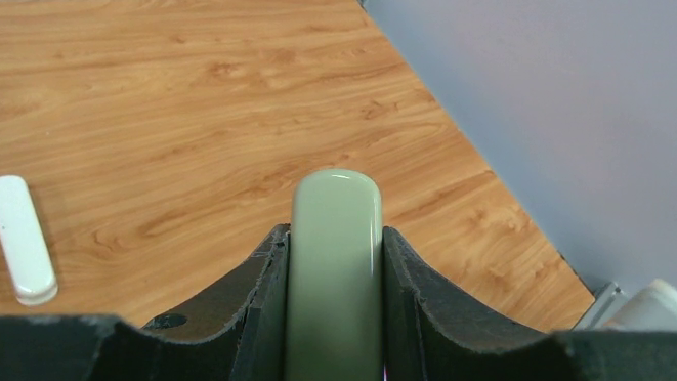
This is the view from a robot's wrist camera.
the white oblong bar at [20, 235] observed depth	35.0 centimetres
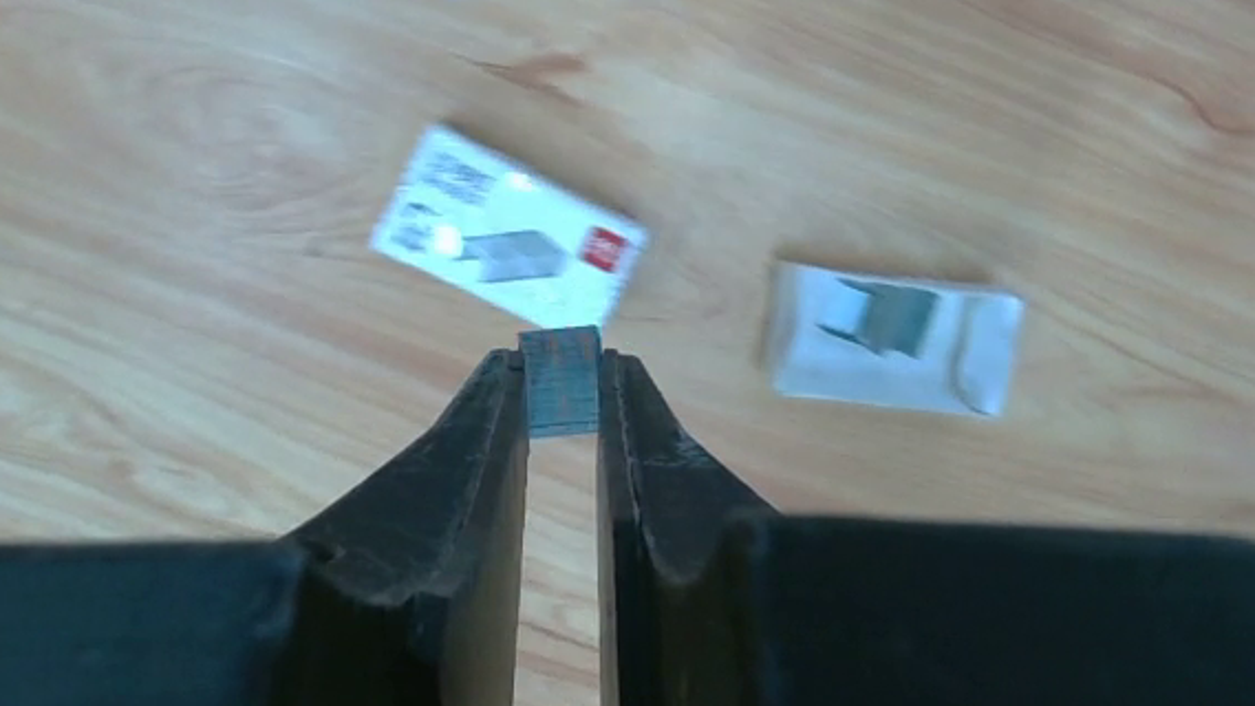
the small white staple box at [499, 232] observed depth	20.7 centimetres
